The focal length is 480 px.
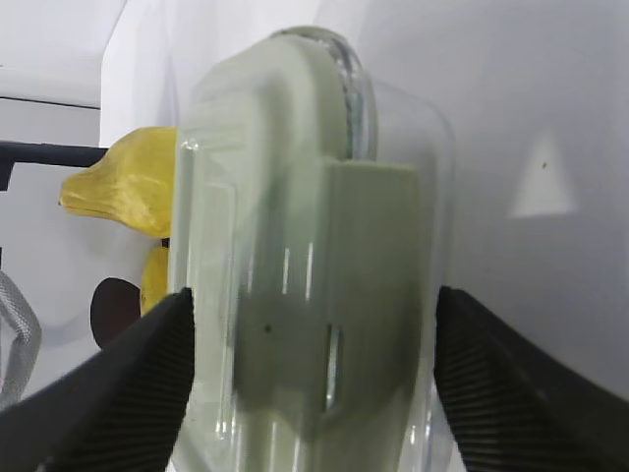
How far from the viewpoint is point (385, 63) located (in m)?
0.170

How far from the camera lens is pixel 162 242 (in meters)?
0.379

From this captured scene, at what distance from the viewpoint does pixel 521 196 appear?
123 millimetres

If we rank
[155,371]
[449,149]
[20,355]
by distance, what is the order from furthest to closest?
1. [20,355]
2. [449,149]
3. [155,371]

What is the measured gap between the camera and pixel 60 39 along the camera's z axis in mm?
796

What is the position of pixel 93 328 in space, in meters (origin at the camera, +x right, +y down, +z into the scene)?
(-0.163, 0.081, 0.356)

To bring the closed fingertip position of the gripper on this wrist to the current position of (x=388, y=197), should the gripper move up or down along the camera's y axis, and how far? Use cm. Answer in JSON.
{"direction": "up", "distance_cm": 3.0}

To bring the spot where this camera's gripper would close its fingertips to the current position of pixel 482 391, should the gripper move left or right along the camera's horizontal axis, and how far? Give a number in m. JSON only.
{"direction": "right", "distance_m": 0.033}

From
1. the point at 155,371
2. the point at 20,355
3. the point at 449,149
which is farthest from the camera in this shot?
the point at 20,355

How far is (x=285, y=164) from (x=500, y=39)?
0.069 meters

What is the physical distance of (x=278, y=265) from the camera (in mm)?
105

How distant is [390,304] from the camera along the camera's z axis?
104 mm

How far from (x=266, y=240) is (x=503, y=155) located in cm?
6.7

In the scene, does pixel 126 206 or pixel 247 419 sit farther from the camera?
pixel 126 206

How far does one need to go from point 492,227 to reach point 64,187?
26.7cm

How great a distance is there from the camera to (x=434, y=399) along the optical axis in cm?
14.3

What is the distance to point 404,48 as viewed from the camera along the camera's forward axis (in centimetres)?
16.1

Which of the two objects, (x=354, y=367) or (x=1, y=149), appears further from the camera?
(x=1, y=149)

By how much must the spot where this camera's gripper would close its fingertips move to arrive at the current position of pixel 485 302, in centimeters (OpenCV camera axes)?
(4.7, -0.2, 1.1)

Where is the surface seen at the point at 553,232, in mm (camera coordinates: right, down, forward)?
(56, 3, 115)

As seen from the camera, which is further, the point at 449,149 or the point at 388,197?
the point at 449,149

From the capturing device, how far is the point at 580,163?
0.359 feet

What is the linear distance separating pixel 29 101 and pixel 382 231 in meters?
1.289

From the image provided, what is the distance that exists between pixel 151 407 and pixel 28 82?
113.3 cm

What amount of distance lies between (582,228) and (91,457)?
0.104m

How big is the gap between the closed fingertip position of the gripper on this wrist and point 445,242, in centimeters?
4.8

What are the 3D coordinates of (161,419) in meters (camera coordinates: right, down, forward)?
(-0.031, 0.040, 0.098)
